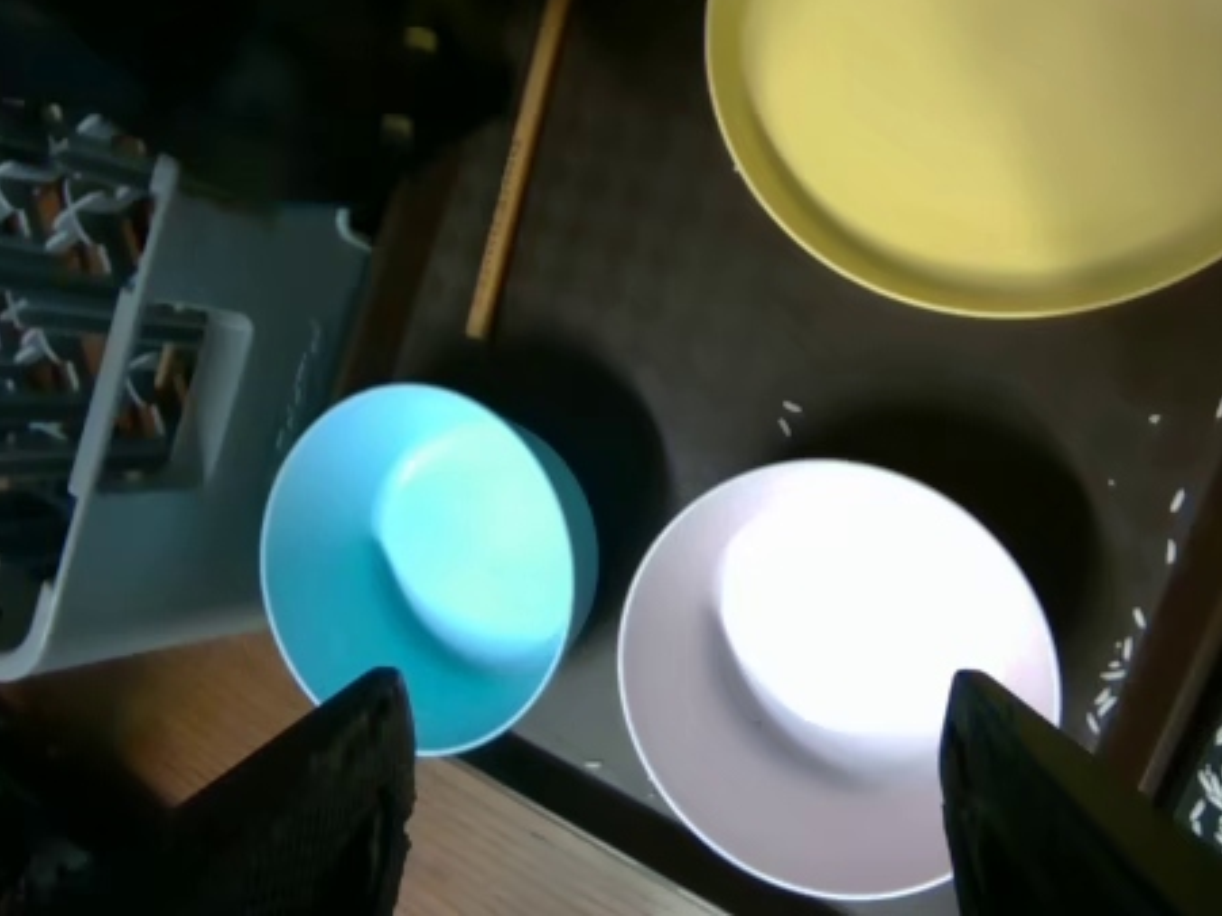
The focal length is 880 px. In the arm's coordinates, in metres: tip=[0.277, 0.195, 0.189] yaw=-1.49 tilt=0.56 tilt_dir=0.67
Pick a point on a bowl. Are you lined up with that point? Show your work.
Bowl: at (827, 589)
Going straight down, the gripper lands at: (867, 555)
Offset right in the picture ≈ -0.012 m
Offset up in the picture ≈ -0.011 m
Picture right, in the arm's axes = (cos(yaw), sin(yaw)) = (cos(-1.49), sin(-1.49)) = (0.081, -0.997)
Picture up, in the arm's axes = (-sin(yaw), cos(yaw)) = (0.997, 0.081)
Move = offset right * picture right + offset up * picture up = -0.012 * (0.081, -0.997) + (-0.011) * (0.997, 0.081) = (-0.012, 0.011) m
Goal = tip + move = (0.277, 0.195) + (-0.012, 0.011) = (0.265, 0.206) m
Distance to move = sqrt((-0.012)^2 + 0.011^2) = 0.016 m
Lined up (within 0.02 m)? 0.016 < 0.02, so yes
